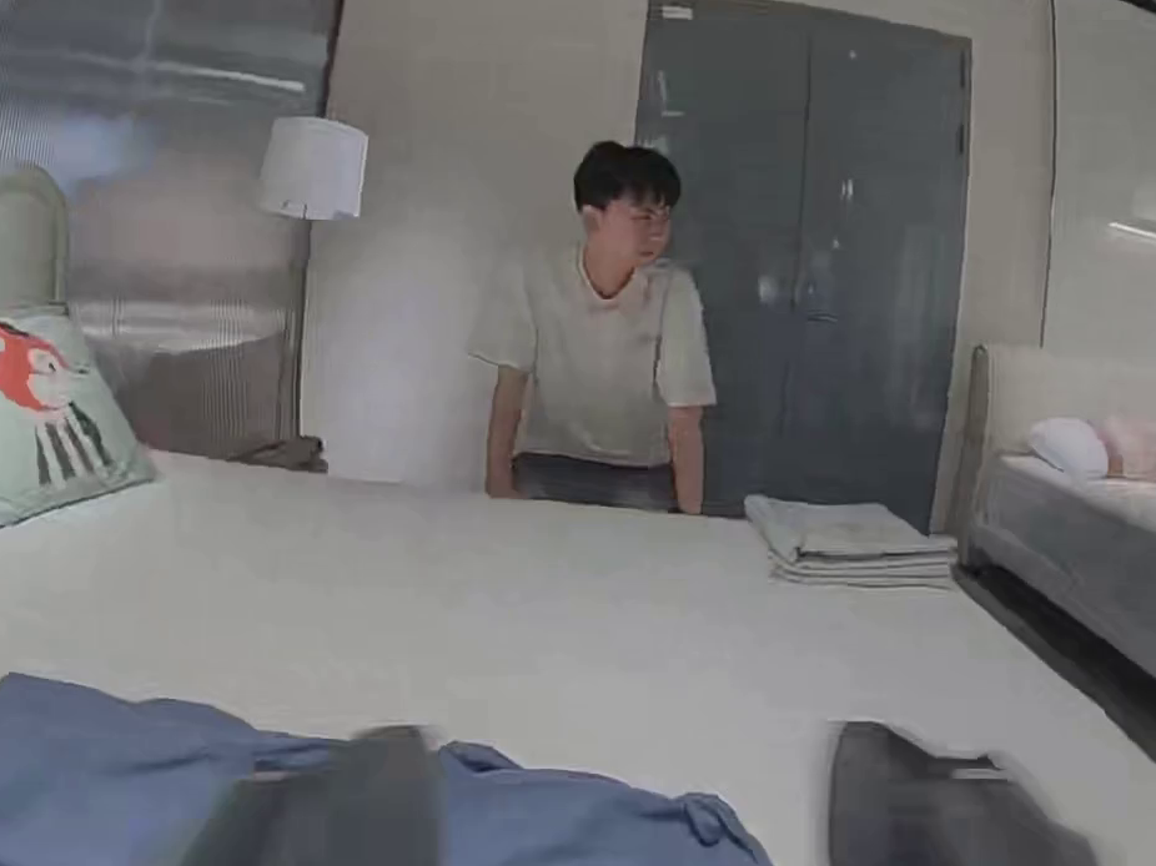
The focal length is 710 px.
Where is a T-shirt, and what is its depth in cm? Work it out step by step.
Pixel: (611, 362)
Endpoints: (473, 337), (710, 371)
Apparent span = √((710 - 473)² + (371 - 337)²) = 239 px
Actual span ≈ 50.4 cm
Depth = focal length × actual span / apparent span = 710 × 50.4 / 239 = 149.7 cm
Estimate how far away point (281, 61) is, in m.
2.305
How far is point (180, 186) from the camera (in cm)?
185.3
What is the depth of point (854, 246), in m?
2.797
